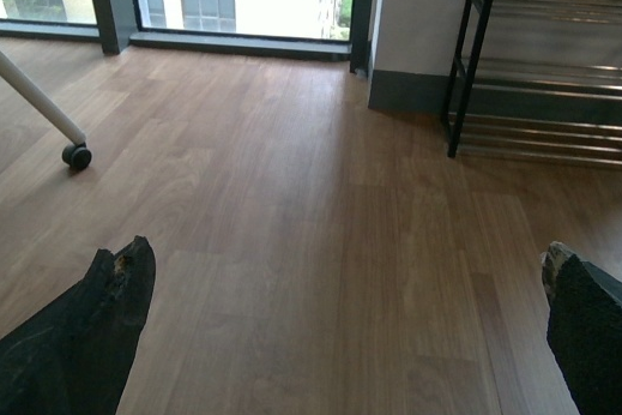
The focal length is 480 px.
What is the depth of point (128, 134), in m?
1.169
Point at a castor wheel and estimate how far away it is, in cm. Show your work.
Location: (77, 156)
Edge pixels: (67, 146), (87, 166)
Span in pixels = sqrt((87 - 67)^2 + (166 - 146)^2) = 28 px
Physical span: about 6.0 cm
Depth = focal length * physical span / span in pixels = 480 * 6.0 / 28 = 102.9 cm
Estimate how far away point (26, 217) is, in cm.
90.5
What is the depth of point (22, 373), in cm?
6.2
